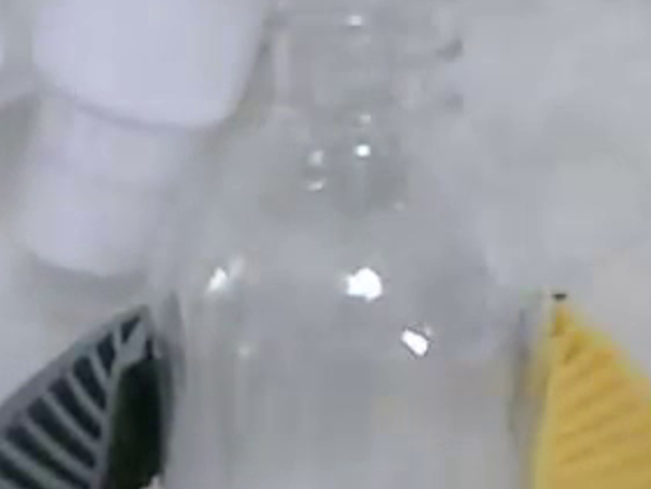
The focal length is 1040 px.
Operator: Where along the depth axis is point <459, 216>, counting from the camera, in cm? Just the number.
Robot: 13.4
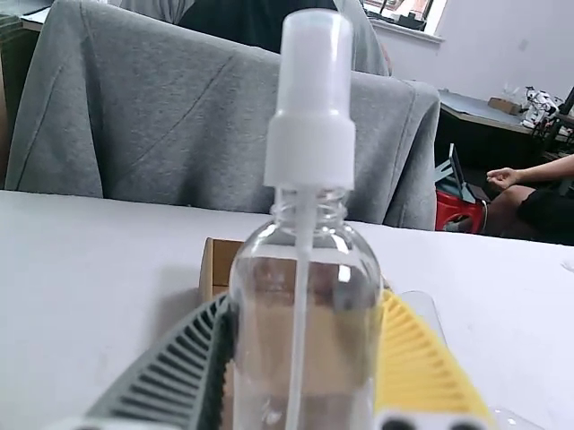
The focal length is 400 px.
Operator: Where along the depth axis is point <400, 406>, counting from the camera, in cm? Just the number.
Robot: 8.0
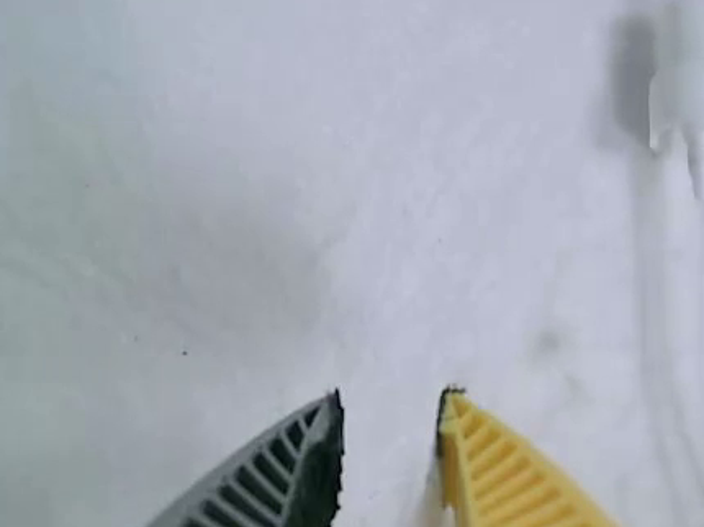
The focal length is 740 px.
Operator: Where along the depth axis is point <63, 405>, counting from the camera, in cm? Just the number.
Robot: 18.7
